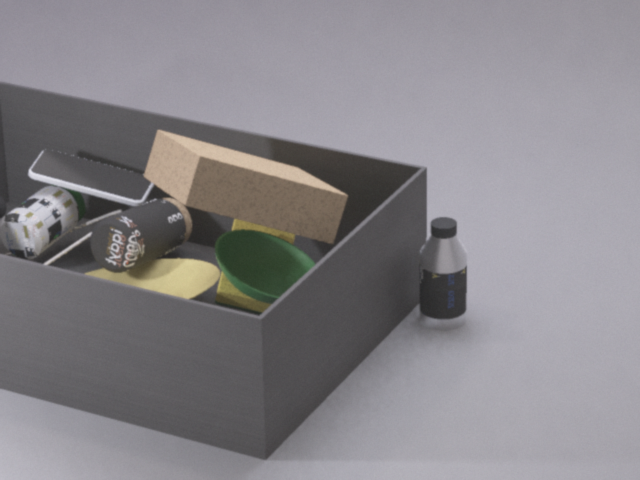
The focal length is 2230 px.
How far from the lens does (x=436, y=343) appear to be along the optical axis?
100.75 inches

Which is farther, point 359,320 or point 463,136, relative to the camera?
point 463,136

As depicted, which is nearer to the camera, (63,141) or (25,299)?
(25,299)

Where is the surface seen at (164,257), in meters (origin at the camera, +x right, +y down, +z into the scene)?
(-0.192, 0.022, 2.754)

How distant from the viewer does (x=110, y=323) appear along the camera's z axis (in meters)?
2.367

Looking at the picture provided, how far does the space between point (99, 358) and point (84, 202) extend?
1.279ft

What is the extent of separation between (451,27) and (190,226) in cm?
83.8

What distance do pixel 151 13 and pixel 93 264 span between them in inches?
33.48

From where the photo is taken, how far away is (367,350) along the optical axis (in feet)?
8.306

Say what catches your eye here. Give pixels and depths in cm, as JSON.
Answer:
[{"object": "bowl", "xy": [260, 263], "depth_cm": 256.6}, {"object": "phone", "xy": [91, 177], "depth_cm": 271.6}]

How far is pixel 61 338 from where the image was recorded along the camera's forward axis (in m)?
2.409

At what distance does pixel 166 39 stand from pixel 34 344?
105.8 cm

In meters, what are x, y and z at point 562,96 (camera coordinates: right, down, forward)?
(0.346, -0.205, 3.183)

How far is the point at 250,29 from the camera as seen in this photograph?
3432 millimetres

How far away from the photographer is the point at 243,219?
2.441m

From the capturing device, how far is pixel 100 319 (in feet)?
7.779

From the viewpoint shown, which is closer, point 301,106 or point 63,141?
point 63,141

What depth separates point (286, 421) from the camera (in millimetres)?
2372
